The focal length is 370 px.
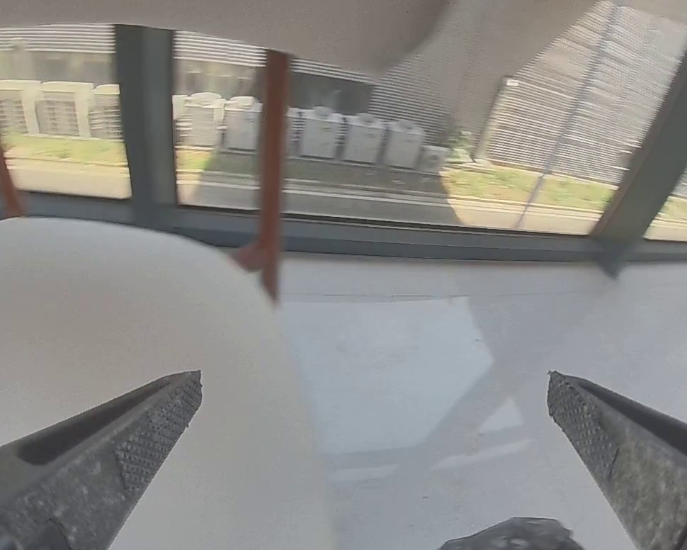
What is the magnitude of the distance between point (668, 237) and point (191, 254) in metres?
1.938

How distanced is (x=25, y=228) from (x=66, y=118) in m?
0.634

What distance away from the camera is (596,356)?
897 millimetres

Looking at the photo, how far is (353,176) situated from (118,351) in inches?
30.46

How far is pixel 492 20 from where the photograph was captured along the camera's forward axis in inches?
25.87

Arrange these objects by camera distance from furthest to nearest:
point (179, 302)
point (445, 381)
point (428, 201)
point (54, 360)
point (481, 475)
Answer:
1. point (428, 201)
2. point (445, 381)
3. point (481, 475)
4. point (179, 302)
5. point (54, 360)

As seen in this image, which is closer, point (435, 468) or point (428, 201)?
point (435, 468)

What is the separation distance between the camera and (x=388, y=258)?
101.6cm

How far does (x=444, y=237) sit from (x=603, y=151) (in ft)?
1.985

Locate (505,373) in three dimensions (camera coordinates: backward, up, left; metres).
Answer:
(-0.816, -0.239, -0.369)

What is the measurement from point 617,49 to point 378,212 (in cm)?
82.1

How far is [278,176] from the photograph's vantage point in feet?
1.136

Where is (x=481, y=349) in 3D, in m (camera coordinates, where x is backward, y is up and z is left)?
(-0.856, -0.185, -0.325)

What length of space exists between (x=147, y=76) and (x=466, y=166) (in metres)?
0.795

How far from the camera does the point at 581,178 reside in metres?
1.037

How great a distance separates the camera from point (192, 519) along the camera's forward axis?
0.182m

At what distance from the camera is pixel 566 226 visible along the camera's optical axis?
3.873ft

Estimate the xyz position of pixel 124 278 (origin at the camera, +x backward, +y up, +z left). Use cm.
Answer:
(-26.5, -0.8, 16.9)

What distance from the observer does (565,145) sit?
93.5 cm

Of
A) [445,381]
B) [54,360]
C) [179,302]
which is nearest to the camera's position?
[54,360]

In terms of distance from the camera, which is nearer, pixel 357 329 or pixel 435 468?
pixel 435 468

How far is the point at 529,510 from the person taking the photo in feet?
1.967
